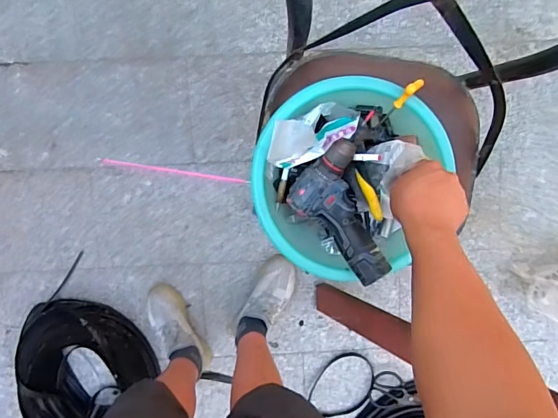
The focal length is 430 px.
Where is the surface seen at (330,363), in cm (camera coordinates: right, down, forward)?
(15.9, 47.6, 130.5)

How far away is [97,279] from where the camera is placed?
1.253 meters

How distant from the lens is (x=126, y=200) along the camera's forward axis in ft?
4.013

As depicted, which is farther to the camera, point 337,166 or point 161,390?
point 161,390

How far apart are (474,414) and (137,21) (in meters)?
1.196

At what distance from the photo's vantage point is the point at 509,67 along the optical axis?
2.101ft

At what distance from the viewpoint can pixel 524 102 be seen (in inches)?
48.40

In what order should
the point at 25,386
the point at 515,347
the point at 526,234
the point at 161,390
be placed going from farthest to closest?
the point at 526,234 → the point at 25,386 → the point at 161,390 → the point at 515,347

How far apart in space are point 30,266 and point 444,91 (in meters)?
1.182

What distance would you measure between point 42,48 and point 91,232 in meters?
0.524

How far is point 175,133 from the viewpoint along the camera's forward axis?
1209 millimetres

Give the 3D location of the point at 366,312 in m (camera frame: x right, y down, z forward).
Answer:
(0.236, 0.278, 1.147)

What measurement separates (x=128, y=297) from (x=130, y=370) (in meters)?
0.206

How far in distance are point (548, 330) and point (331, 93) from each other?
1104 mm

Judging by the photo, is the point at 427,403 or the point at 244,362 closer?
the point at 427,403

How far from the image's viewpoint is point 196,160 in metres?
1.220

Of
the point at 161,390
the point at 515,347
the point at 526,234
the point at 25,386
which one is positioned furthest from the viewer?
the point at 526,234

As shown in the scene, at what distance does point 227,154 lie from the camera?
4.054ft

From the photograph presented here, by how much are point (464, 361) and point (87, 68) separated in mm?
1184

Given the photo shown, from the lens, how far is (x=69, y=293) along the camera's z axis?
4.099 ft

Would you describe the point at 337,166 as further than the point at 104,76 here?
No

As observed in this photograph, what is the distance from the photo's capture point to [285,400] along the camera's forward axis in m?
0.786

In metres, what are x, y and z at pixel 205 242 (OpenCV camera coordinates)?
(-0.214, 0.097, 1.244)
